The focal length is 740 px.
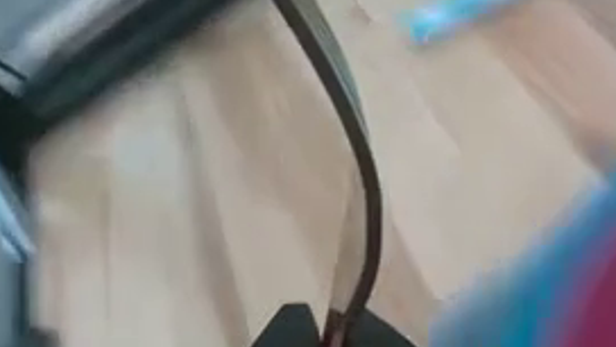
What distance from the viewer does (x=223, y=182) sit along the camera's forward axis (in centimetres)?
44.9

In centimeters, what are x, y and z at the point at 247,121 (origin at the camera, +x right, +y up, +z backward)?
(-3.9, 3.3, -47.3)

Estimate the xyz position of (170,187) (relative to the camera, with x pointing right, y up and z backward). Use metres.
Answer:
(-0.089, -0.009, -0.472)

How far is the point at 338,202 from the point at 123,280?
5.74 inches

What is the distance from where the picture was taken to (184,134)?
1.637 feet

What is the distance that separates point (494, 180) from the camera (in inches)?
13.93

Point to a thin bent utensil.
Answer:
(358, 223)

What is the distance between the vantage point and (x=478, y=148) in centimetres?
37.1

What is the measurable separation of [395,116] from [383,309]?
11.9 centimetres

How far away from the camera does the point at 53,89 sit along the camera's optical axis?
594mm

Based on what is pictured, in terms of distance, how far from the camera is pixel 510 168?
35.3cm

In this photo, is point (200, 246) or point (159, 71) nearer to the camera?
point (200, 246)

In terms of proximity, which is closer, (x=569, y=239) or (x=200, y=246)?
(x=569, y=239)

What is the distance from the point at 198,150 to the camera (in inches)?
18.95

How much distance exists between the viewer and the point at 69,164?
0.551 m

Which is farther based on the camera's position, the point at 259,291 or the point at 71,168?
the point at 71,168

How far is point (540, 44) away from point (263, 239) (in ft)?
0.579

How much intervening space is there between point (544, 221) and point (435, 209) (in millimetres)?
53
